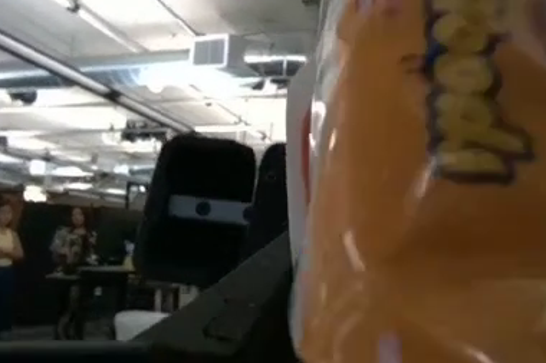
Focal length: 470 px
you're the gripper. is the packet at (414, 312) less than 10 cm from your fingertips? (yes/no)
Yes
